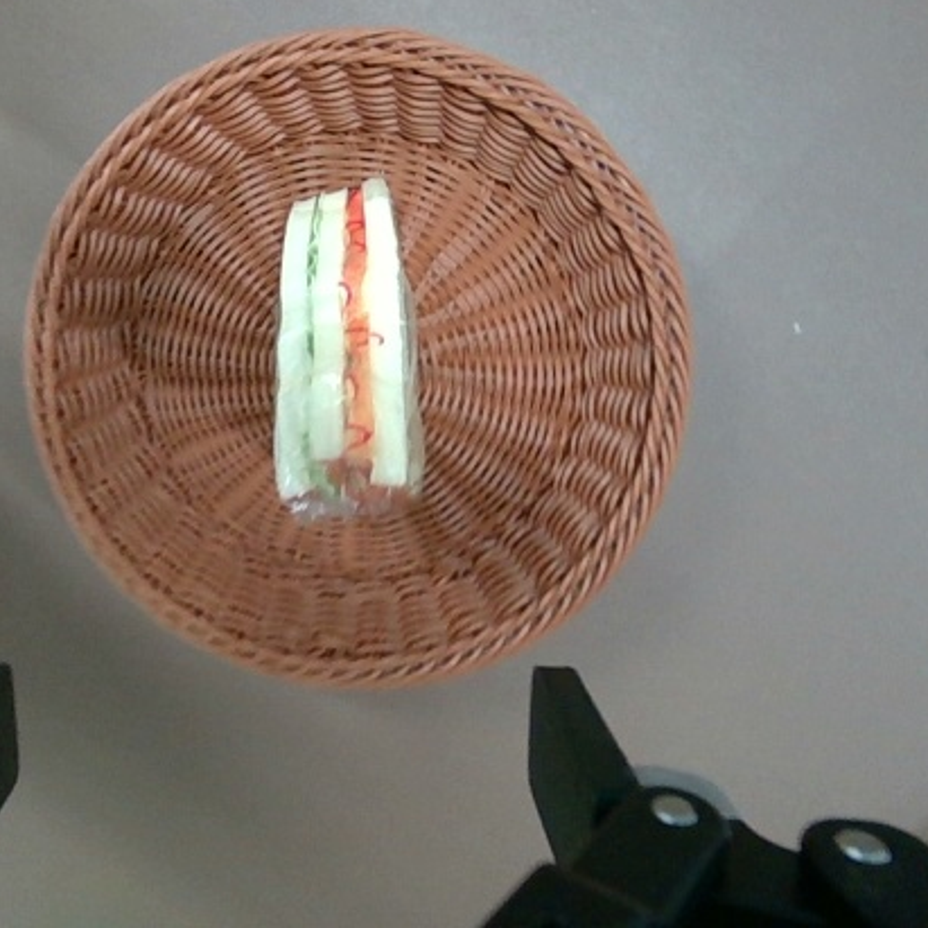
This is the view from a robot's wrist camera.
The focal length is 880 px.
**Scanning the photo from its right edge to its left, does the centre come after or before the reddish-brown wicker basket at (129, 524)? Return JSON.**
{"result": "before"}

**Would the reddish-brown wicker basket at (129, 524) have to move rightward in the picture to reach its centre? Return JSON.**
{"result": "yes"}

